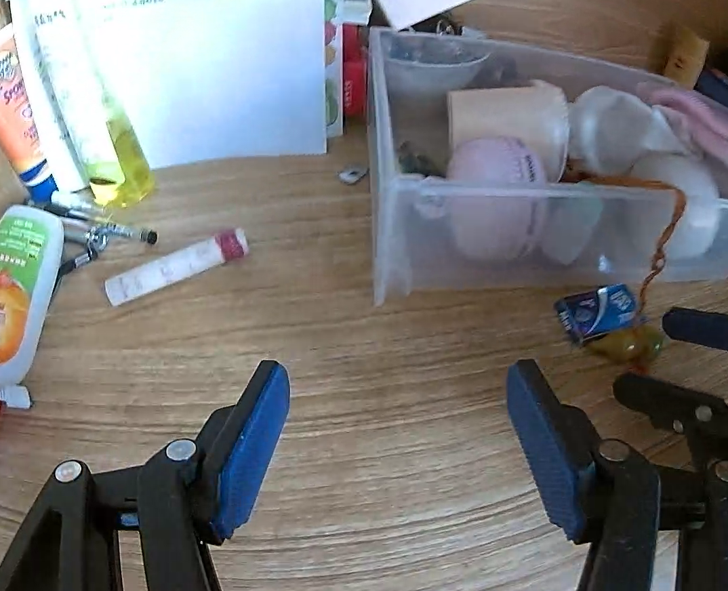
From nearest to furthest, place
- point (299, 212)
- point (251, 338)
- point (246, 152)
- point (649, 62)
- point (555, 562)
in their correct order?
point (555, 562)
point (251, 338)
point (299, 212)
point (246, 152)
point (649, 62)

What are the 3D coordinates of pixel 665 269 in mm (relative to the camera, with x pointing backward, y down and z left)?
(-198, -12, -176)

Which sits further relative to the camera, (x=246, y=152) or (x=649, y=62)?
(x=649, y=62)

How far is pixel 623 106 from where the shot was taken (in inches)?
7.31

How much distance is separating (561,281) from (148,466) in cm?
20.3

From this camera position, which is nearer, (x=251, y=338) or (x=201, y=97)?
(x=251, y=338)

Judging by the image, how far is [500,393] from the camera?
6.90 inches

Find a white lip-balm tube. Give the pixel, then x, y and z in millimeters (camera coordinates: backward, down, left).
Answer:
(175, 268), at (-198, -12, 96)

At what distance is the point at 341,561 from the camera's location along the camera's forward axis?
0.444 ft

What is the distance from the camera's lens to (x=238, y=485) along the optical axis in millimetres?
77

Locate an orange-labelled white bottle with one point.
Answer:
[9,295]

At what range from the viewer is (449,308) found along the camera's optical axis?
202 mm

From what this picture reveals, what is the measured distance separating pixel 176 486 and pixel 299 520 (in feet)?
0.305

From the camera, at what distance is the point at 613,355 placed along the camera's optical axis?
0.580ft

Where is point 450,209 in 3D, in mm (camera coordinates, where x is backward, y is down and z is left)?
(-152, -32, -32)

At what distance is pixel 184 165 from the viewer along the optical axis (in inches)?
10.37

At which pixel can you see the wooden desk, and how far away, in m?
(399, 312), 0.200 m

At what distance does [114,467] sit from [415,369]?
145mm

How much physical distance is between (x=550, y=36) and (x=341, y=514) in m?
0.428

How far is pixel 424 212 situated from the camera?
6.00 inches

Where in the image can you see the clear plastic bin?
(567, 238)
